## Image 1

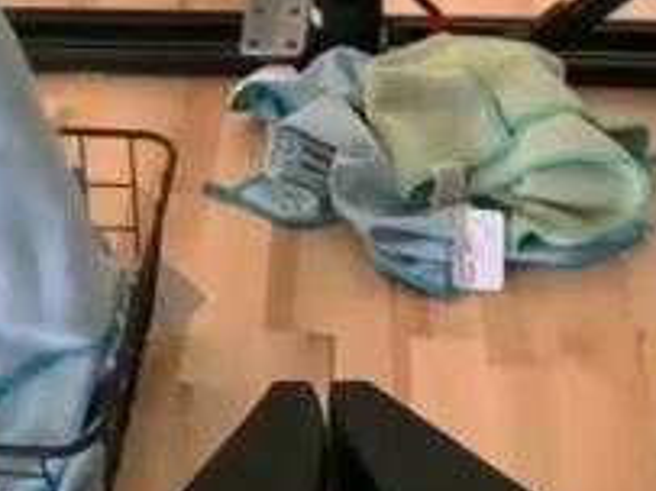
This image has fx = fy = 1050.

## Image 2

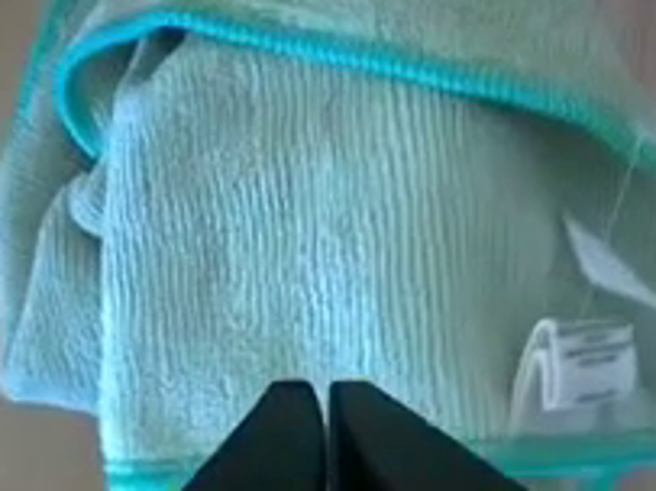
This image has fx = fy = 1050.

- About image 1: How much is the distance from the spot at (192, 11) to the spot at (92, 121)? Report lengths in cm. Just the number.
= 16.1
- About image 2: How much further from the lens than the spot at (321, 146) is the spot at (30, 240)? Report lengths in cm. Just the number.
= 4.5
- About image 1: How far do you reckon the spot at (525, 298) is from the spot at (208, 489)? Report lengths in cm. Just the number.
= 59.5
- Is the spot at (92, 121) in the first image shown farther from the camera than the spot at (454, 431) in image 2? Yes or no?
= yes
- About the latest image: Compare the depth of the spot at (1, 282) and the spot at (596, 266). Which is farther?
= spot at (1, 282)
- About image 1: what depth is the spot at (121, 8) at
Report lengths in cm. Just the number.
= 90.2
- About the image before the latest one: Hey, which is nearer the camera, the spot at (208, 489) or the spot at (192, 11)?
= spot at (208, 489)
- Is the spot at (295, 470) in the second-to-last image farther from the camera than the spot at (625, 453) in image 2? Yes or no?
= no
